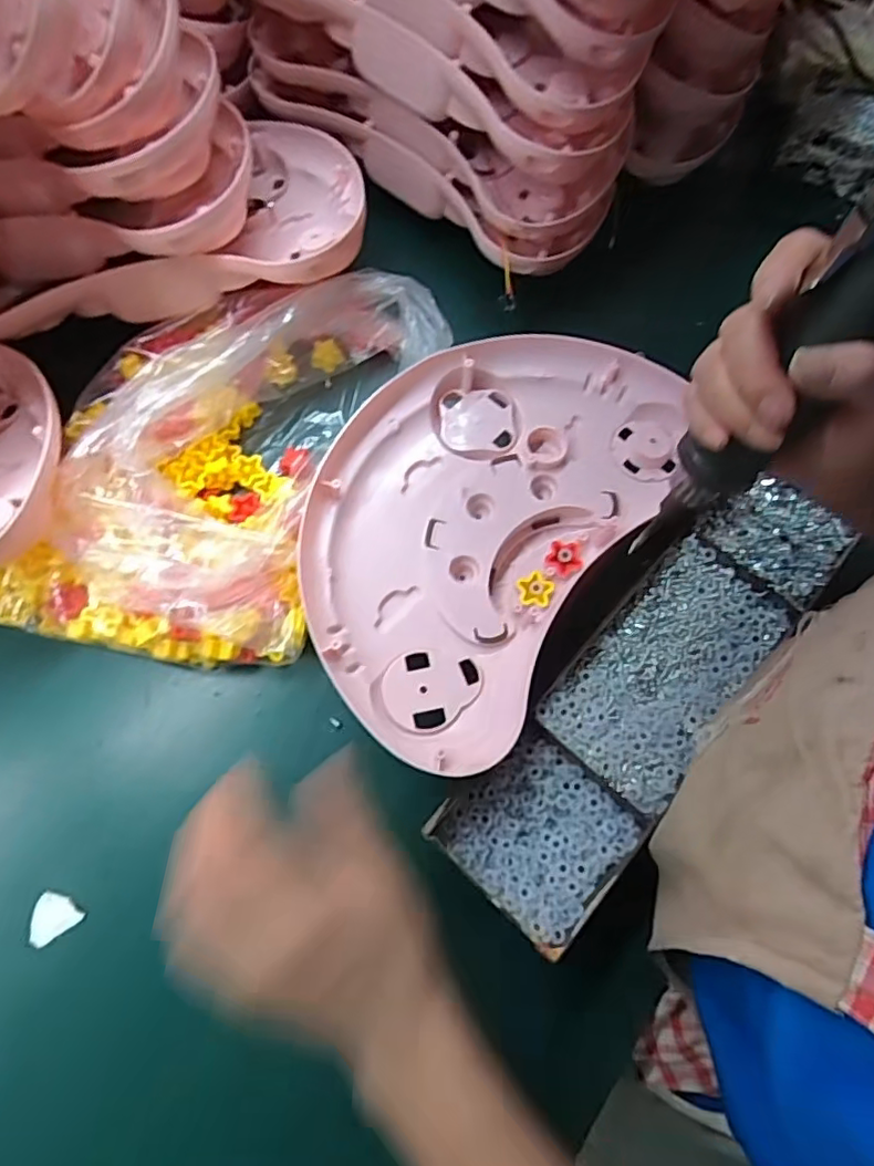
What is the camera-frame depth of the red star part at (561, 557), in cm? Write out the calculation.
Edge pixels: (544, 561), (583, 561)
True size parallel to the image plane ≈ 2.9 cm
Apparent size = 583 - 544 = 39 px
Focal length ≈ 640 px
Depth = focal length · true size / apparent size = 640 · 2.9 / 39 = 47.6 cm
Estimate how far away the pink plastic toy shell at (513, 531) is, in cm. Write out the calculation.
Edge pixels: (625, 349), (383, 748)
True size parallel to the image plane ≈ 32.9 cm
Apparent size = √((625 - 383)² + (748 - 349)²) = 467 px
Depth = focal length · true size / apparent size = 640 · 32.9 / 467 = 45.1 cm
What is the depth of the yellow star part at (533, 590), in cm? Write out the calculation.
Edge pixels: (515, 589), (555, 589)
True size parallel to the image plane ≈ 2.9 cm
Apparent size = 555 - 515 = 40 px
Depth = focal length · true size / apparent size = 640 · 2.9 / 40 = 46.4 cm
